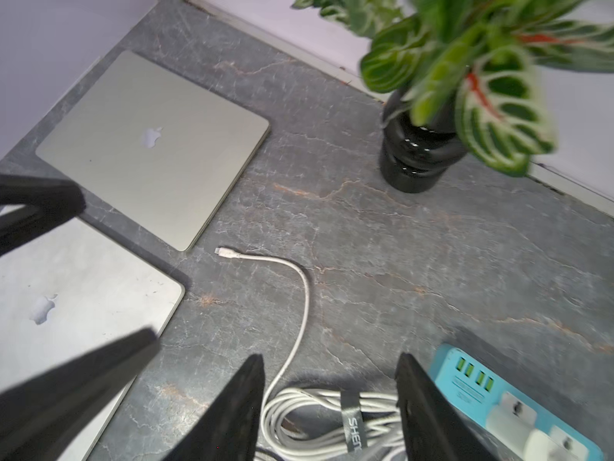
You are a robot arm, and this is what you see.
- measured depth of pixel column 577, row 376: 269 mm
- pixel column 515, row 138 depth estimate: 107 mm
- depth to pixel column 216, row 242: 363 mm
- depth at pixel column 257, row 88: 426 mm
